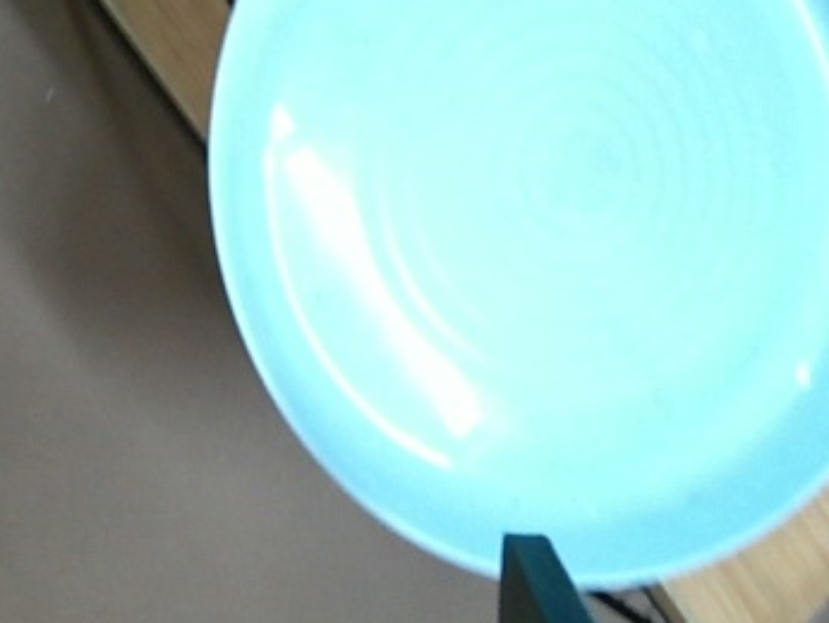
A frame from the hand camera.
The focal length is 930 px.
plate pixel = (583, 154)
